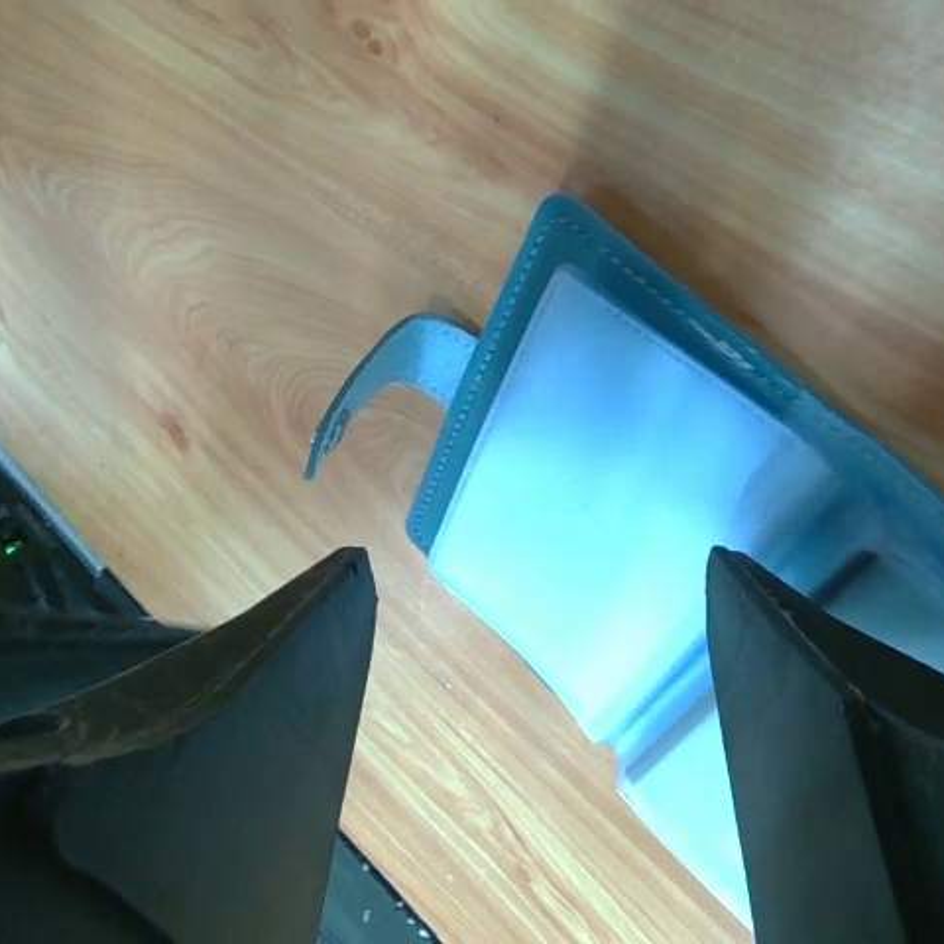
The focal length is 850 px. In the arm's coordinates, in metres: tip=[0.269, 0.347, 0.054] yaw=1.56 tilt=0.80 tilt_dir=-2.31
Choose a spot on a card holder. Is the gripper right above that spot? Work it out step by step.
Card holder: pixel (642, 447)
Spot straight below the gripper: (577, 525)
Offset right in the picture ≈ 0.015 m
Offset up in the picture ≈ 0.020 m
Picture right, in the arm's axes = (cos(yaw), sin(yaw)) = (cos(1.56), sin(1.56)) = (0.011, 1.000)
Picture up, in the arm's axes = (-sin(yaw), cos(yaw)) = (-1.000, 0.011)
Move = offset right · picture right + offset up · picture up = 0.015 · (0.011, 1.000) + 0.020 · (-1.000, 0.011) = (-0.020, 0.015) m
Target = tip + move = (0.269, 0.347) + (-0.020, 0.015) = (0.249, 0.362) m
Length of the move = √((-0.020)² + 0.015²) = 0.025 m
Lined up (within 0.02 m)? 0.025 ≥ 0.02, so no
